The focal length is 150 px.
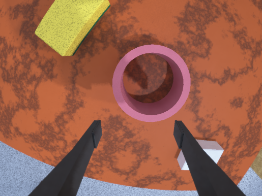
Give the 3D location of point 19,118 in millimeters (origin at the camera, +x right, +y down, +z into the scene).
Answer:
(-229, 45, 245)

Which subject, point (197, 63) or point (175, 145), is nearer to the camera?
point (197, 63)

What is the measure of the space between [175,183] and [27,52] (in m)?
0.390

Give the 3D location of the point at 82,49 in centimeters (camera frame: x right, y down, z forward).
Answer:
(-7.3, -7.1, 20.8)

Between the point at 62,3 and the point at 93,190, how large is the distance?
1.606 m

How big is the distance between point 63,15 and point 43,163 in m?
1.544

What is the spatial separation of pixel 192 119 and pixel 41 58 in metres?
0.275

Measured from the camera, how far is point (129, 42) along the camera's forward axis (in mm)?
205

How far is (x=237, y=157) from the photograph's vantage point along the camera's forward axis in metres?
0.264

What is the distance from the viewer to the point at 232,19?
18.6 cm

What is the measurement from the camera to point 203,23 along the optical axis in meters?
0.192

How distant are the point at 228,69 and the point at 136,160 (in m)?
0.231

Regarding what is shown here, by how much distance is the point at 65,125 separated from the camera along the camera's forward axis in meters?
0.244

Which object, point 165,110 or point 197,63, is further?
point 197,63

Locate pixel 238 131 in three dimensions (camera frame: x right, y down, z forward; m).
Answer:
(0.219, 0.071, 0.245)

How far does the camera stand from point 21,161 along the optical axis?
1250mm

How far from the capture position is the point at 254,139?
0.829 feet

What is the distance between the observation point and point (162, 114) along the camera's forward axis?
0.600 ft

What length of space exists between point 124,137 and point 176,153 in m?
0.102

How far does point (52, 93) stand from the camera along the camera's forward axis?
228 millimetres
